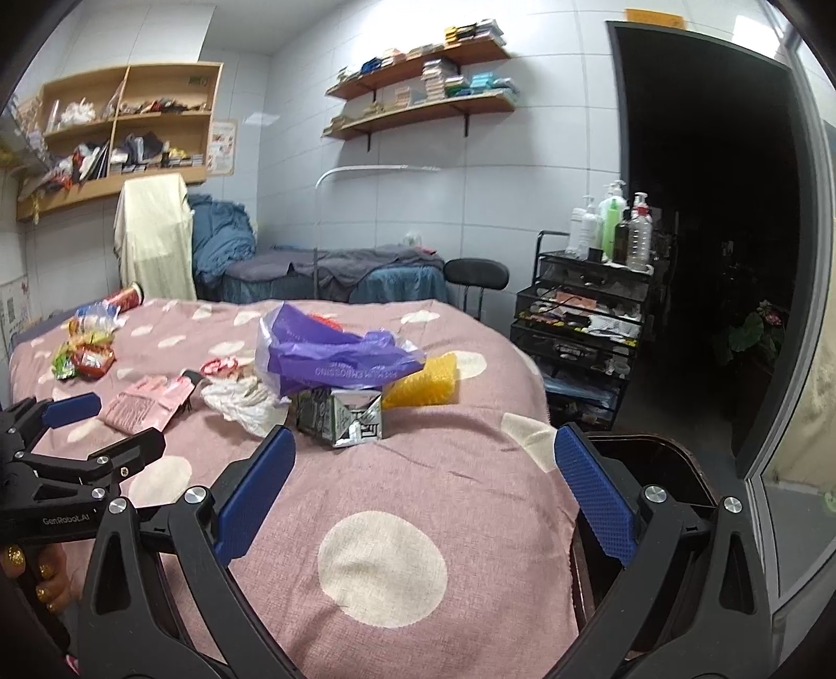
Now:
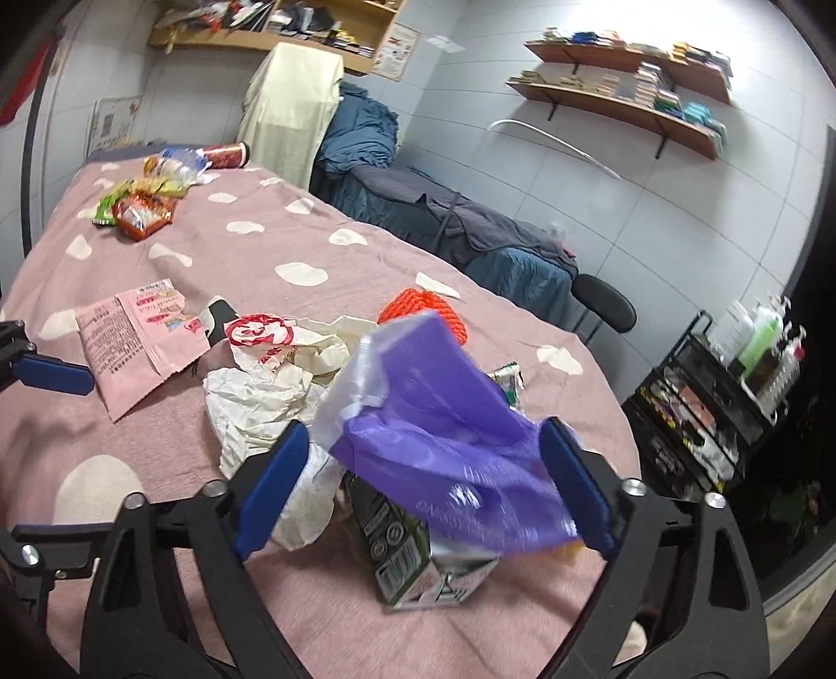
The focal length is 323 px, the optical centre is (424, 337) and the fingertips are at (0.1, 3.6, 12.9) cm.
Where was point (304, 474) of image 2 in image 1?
[266, 403]
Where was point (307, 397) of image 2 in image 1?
[258, 383]
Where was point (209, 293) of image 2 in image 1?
[177, 371]
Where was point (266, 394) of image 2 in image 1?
[235, 386]
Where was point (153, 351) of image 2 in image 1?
[162, 400]
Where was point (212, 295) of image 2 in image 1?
[180, 370]
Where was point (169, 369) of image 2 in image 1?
[175, 405]
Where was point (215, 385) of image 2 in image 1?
[206, 392]
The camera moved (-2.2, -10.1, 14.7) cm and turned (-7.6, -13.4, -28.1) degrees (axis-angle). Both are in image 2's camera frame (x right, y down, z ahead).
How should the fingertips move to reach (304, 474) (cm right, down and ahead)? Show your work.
In image 1: (266, 403)
Lens distortion: too large to triangulate
Depth by eye ≈ 13.6 cm
Right of the camera ≈ -5.7 cm
Down from the camera ≈ 6.5 cm
Offset = (right, down, depth) − fingertips = (-5.7, 6.5, 13.6) − (0.1, 3.6, 12.9) = (-5.8, 2.9, 0.7) cm
Between the fingers? no
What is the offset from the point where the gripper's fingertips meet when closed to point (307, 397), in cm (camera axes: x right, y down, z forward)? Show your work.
In image 1: (258, 383)
Lens distortion: too large to triangulate
Depth by eye ≈ 19.3 cm
Right of the camera ≈ -7.4 cm
Down from the camera ≈ 3.8 cm
Offset = (right, down, depth) − fingertips = (-7.4, 3.8, 19.3) − (0.1, 3.6, 12.9) = (-7.5, 0.2, 6.4) cm
Between the fingers? no
